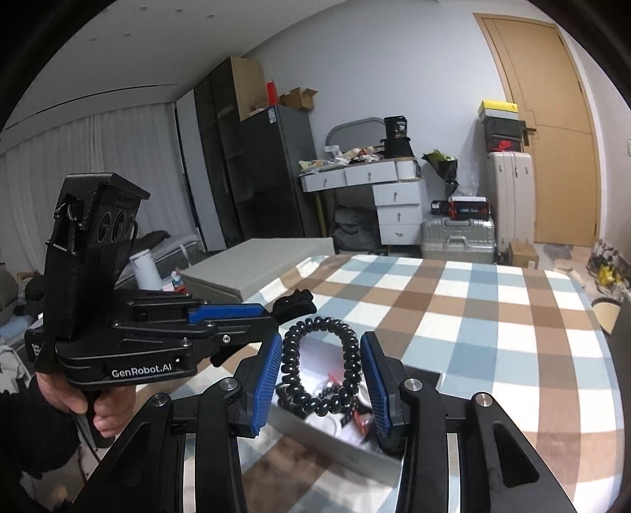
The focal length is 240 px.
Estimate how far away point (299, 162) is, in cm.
199.2
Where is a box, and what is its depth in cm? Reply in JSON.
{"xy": [332, 443], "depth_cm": 15.7}
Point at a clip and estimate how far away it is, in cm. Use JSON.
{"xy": [295, 301], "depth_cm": 17.1}
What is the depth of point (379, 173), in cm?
156.6
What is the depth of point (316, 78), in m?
1.84
